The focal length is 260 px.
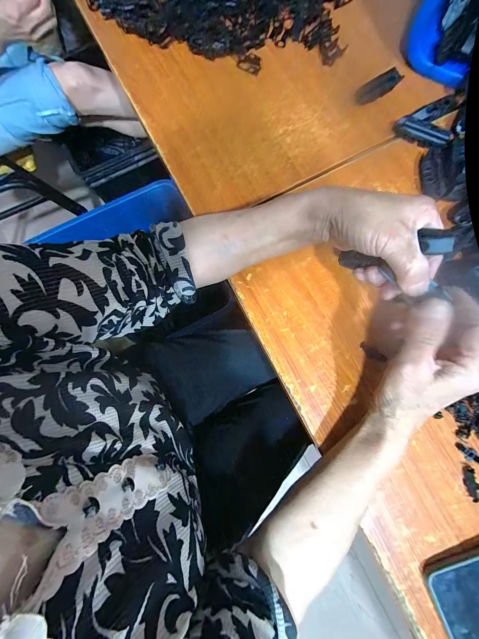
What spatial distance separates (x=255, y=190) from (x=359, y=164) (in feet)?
0.497

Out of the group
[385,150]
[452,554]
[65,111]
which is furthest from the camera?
[65,111]

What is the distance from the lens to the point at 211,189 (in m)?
0.355

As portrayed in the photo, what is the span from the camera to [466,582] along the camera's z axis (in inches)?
10.30

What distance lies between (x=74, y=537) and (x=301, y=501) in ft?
0.662

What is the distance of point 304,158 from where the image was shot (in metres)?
0.363

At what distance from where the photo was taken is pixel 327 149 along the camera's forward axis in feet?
1.198

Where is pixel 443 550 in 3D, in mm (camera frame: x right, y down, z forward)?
(222, 251, 278)

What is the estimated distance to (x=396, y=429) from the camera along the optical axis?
0.757 ft

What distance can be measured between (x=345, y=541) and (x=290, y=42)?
68.2 centimetres

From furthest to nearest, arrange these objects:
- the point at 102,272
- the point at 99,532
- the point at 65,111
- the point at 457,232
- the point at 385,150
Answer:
the point at 65,111, the point at 385,150, the point at 457,232, the point at 102,272, the point at 99,532

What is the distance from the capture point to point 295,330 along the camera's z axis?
12.54 inches

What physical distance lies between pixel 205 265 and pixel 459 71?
475 mm

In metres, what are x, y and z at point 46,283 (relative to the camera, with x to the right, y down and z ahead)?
(-0.150, -0.028, 0.198)

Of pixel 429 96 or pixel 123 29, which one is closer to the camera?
pixel 429 96

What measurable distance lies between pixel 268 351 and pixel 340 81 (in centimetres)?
42.4

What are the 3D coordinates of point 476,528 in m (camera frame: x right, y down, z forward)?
(0.260, 0.229, 0.281)

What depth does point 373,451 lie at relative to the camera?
0.786 feet

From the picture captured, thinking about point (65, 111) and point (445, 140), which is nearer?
point (445, 140)

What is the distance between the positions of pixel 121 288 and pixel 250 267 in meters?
0.157

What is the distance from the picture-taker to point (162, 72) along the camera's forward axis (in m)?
0.398

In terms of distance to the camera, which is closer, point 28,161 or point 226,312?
point 226,312

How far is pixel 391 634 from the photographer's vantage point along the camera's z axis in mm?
806
